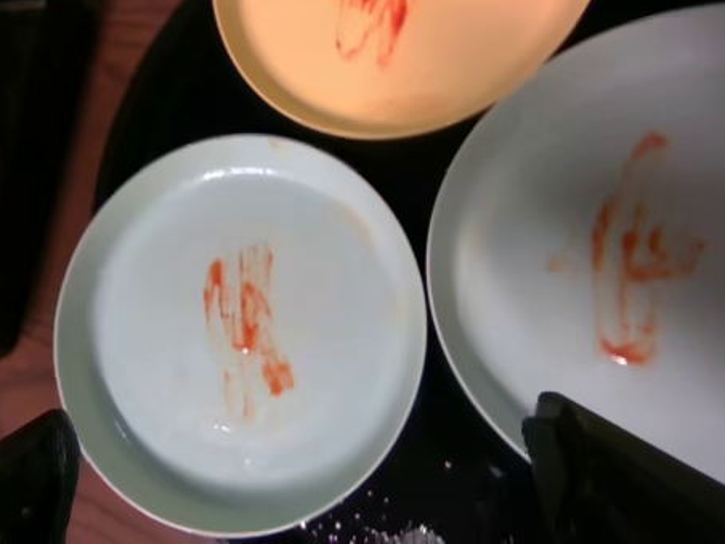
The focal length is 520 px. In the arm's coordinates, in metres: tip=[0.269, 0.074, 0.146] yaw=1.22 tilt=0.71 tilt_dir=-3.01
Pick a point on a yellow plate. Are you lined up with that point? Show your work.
Yellow plate: at (405, 39)
Spot straight below the gripper: (407, 394)
Error right in the image ~ 0.004 m
Error up in the image ~ 0.164 m
Image right, in the arm's axes = (cos(yaw), sin(yaw)) = (cos(1.22), sin(1.22)) = (0.344, 0.939)
Image up, in the arm's axes = (-sin(yaw), cos(yaw)) = (-0.939, 0.344)
Move = error right * image right + error up * image up = 0.004 * (0.344, 0.939) + 0.164 * (-0.939, 0.344) = (-0.153, 0.060) m
Target = tip + move = (0.269, 0.074) + (-0.153, 0.060) = (0.116, 0.134) m
Distance to move = sqrt((-0.153)**2 + 0.060**2) = 0.164 m
Lined up (within 0.02 m)? 0.164 >= 0.02, so no
